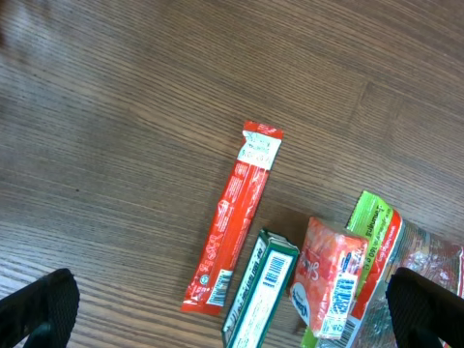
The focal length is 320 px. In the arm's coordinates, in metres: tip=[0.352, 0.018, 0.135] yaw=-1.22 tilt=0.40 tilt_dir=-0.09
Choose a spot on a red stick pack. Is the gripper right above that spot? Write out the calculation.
Red stick pack: pixel (237, 206)
Where the gripper would land: (199, 199)
Gap right in the picture ≈ 0.028 m
Gap up in the picture ≈ -0.004 m
Picture right, in the arm's axes = (cos(yaw), sin(yaw)) = (cos(-1.22), sin(-1.22)) = (0.344, -0.939)
Picture up, in the arm's axes = (-sin(yaw), cos(yaw)) = (0.939, 0.344)
Move = gap right × picture right + gap up × picture up = 0.028 × (0.344, -0.939) + (-0.004) × (0.939, 0.344) = (0.006, -0.028) m
Goal = tip + move = (0.352, 0.018) + (0.006, -0.028) = (0.358, -0.010) m
Distance to move = √(0.006² + (-0.028)²) = 0.029 m
Lined up (within 0.02 m)? 0.029 ≥ 0.02, so no
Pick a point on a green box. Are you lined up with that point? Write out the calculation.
Green box: pixel (271, 265)
Where the gripper would land: (199, 199)
Gap right in the picture ≈ 0.048 m
Gap up in the picture ≈ -0.043 m
Picture right, in the arm's axes = (cos(yaw), sin(yaw)) = (cos(-1.22), sin(-1.22)) = (0.344, -0.939)
Picture up, in the arm's axes = (-sin(yaw), cos(yaw)) = (0.939, 0.344)
Move = gap right × picture right + gap up × picture up = 0.048 × (0.344, -0.939) + (-0.043) × (0.939, 0.344) = (-0.024, -0.060) m
Goal = tip + move = (0.352, 0.018) + (-0.024, -0.060) = (0.328, -0.042) m
Distance to move = √((-0.024)² + (-0.060)²) = 0.065 m
Lined up (within 0.02 m)? 0.065 ≥ 0.02, so no
